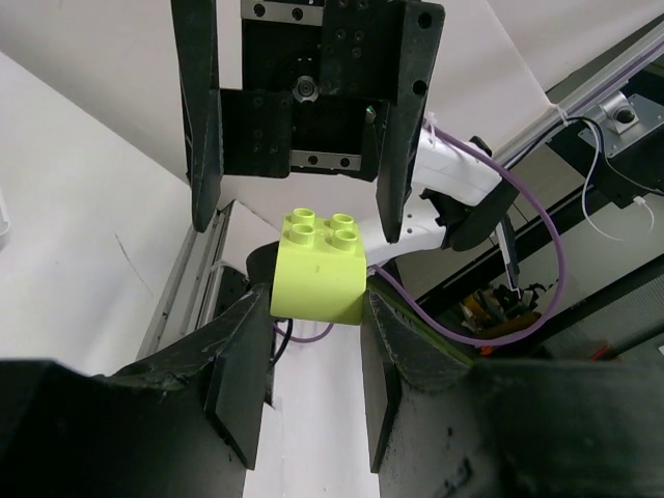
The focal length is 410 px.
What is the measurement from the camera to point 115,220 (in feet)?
1.789

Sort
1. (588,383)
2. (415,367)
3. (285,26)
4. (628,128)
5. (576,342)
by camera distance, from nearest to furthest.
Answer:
(588,383), (415,367), (285,26), (628,128), (576,342)

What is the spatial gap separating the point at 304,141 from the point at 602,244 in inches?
161.28

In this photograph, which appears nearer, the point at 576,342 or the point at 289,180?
the point at 289,180

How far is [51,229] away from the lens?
46.1 centimetres

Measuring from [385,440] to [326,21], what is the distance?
0.664 ft

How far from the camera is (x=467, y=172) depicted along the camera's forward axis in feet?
1.482

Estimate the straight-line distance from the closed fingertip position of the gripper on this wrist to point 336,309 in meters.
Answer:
0.012

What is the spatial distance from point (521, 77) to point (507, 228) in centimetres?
26.0

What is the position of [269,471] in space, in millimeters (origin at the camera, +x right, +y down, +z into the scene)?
(-74, 258, 476)

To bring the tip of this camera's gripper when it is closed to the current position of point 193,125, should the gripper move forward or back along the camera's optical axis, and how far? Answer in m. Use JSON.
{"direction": "forward", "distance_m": 0.037}

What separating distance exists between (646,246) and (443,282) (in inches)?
68.49

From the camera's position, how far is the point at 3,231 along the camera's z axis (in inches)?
14.88

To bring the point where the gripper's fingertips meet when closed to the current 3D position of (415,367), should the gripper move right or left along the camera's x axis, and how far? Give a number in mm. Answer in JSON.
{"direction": "right", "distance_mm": 22}

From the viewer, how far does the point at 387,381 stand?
8.2 centimetres

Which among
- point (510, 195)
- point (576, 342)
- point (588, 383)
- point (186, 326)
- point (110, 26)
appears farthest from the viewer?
point (576, 342)

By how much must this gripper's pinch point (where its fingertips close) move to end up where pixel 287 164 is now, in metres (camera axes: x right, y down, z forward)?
(-0.020, -0.070, 0.095)

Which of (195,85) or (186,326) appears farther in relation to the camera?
(186,326)

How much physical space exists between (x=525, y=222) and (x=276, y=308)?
360.9 centimetres

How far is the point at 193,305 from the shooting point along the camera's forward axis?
576mm

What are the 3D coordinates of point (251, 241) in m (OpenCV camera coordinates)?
(-0.147, -0.021, 0.748)

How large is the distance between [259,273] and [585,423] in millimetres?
492

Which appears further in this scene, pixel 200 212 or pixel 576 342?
pixel 576 342

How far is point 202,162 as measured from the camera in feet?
0.592

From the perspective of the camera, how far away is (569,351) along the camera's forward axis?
417.8 centimetres

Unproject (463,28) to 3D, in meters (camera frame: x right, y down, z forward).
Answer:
(0.201, -0.343, 0.618)

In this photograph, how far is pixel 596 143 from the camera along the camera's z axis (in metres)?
0.685
